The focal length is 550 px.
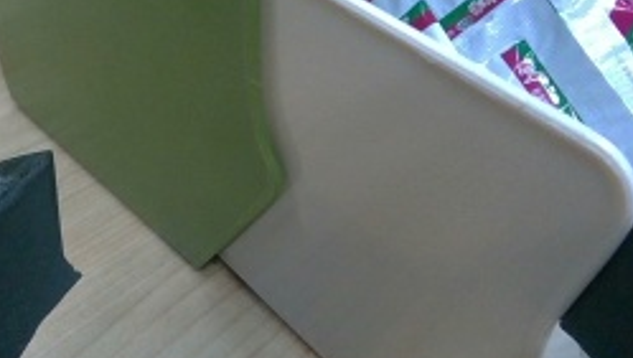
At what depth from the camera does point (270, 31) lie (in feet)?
0.332

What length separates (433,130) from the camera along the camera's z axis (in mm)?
84

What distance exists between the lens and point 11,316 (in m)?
0.069

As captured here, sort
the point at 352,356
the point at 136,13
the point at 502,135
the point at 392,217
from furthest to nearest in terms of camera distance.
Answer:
the point at 352,356
the point at 136,13
the point at 392,217
the point at 502,135

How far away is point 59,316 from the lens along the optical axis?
6.42 inches

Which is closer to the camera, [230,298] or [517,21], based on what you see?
[517,21]

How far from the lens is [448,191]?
89 mm

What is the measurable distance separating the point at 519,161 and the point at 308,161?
1.63 inches

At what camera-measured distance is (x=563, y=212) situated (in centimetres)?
7.9

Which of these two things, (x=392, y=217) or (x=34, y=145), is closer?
(x=392, y=217)

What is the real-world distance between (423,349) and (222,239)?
0.205ft

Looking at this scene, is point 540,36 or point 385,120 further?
point 540,36

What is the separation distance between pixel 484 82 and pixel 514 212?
2.0 centimetres

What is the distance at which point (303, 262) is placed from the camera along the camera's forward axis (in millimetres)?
137

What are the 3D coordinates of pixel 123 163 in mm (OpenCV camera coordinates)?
(-63, -5, 173)

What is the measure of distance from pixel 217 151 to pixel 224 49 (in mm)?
30

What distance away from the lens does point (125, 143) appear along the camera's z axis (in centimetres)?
16.4

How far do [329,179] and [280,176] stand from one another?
20mm

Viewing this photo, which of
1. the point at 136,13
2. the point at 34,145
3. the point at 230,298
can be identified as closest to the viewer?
the point at 136,13

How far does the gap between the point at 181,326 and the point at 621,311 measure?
12.4 centimetres

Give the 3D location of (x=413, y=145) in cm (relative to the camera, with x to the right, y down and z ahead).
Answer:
(1.5, -0.5, 8.8)

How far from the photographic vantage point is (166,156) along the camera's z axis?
15.0cm

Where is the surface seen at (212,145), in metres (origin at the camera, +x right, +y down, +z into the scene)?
(-0.025, -0.008, 0.131)
